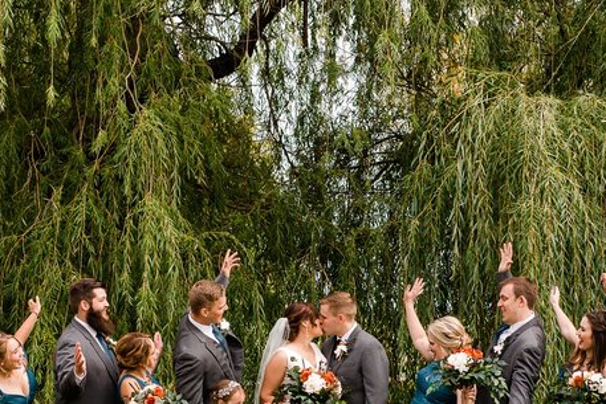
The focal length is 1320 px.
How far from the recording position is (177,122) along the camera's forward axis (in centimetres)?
872

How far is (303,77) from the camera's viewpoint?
363 inches

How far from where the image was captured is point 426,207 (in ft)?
28.5

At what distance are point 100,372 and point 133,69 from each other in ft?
7.48

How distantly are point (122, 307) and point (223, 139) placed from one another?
161 centimetres

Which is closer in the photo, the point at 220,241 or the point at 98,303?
the point at 98,303

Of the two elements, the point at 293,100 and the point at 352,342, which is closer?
the point at 352,342

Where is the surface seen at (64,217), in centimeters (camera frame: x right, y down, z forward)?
(-154, 10, 855)

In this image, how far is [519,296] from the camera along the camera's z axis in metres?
7.60

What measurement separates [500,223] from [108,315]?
2.52 metres

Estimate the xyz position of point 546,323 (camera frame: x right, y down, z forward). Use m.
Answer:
(1.52, 0.76, 8.17)

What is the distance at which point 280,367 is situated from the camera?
747cm

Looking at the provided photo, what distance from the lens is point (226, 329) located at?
7.72 meters

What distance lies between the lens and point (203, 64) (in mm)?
9094

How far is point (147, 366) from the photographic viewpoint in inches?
293

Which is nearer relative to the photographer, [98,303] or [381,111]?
[98,303]

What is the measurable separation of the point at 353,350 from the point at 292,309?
487 mm

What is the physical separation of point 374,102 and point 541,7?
1.35 m

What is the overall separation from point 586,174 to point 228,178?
2505 millimetres

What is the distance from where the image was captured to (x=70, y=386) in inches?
287

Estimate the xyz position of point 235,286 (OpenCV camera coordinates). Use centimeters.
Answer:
(-46, 57, 891)
